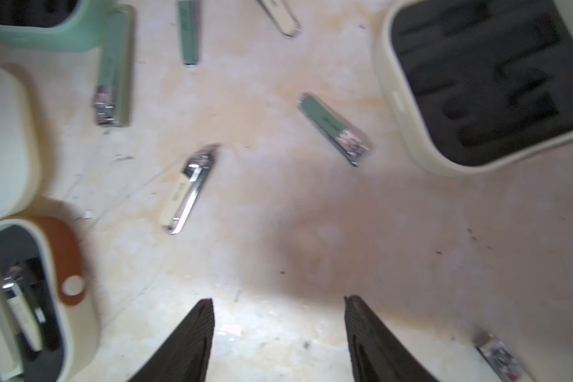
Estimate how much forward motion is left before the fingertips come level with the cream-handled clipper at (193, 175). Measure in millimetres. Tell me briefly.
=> Approximately 77 mm.
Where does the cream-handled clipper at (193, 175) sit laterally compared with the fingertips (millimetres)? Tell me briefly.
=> 56 mm left.
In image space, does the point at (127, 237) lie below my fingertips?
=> No.
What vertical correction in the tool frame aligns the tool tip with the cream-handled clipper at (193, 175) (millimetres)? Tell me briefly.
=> I'd say 31 mm up.
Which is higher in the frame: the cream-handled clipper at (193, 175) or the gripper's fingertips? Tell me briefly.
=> In the frame, the cream-handled clipper at (193, 175) appears higher than the gripper's fingertips.
